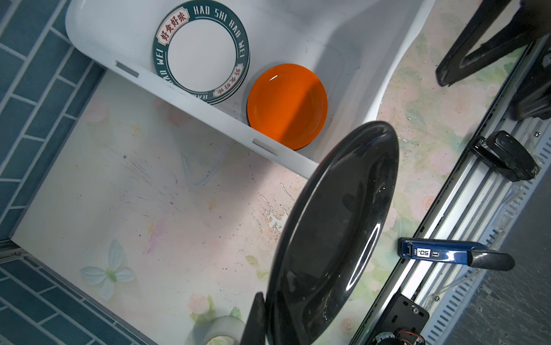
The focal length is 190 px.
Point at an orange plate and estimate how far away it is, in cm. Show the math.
Location: (287, 96)
Endpoints: (254, 84), (324, 122)
Apparent span = sqrt((324 - 254)^2 + (122 - 84)^2) = 80 px
Physical span: about 15.0 cm
Distance = focal length * physical span / apparent span = 190 * 15.0 / 80 = 35.6 cm
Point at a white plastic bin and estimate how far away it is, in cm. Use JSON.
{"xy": [349, 38], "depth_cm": 37.6}
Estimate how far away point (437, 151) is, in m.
0.384
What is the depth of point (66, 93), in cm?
39.0
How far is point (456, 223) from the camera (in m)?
0.382
